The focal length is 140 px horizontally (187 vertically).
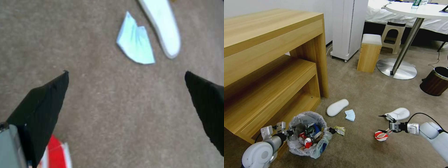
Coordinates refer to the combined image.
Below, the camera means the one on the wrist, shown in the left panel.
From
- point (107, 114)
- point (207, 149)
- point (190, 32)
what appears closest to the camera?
point (107, 114)

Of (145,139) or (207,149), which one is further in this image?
(207,149)

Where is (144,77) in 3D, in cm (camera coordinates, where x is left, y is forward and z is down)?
(-8.6, 38.2, -1.3)

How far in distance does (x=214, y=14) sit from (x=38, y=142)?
3.648ft

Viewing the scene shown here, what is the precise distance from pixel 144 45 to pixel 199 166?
314mm

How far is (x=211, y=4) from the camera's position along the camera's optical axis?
0.91 meters

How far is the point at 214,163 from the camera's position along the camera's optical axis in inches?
18.42

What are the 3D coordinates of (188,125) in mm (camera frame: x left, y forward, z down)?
(-239, 442, 96)

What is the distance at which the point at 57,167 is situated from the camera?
0.21m

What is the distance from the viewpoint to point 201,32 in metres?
0.69

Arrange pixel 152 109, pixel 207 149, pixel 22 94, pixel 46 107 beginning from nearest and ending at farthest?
pixel 46 107 < pixel 22 94 < pixel 152 109 < pixel 207 149

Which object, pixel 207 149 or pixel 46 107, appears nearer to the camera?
pixel 46 107

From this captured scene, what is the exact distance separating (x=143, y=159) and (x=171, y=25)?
1.078 feet

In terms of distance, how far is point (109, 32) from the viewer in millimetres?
354

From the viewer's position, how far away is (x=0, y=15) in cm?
24.2

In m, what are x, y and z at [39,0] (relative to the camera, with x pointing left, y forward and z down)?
(0.144, 0.282, -0.124)

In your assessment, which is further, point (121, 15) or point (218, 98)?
point (121, 15)

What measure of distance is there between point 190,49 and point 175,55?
152mm

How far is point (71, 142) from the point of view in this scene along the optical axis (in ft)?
0.82

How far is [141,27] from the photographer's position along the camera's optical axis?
0.42m

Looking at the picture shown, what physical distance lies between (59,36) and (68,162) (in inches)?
6.91

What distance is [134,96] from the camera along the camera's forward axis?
0.35 m

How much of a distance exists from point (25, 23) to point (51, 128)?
8.93 inches
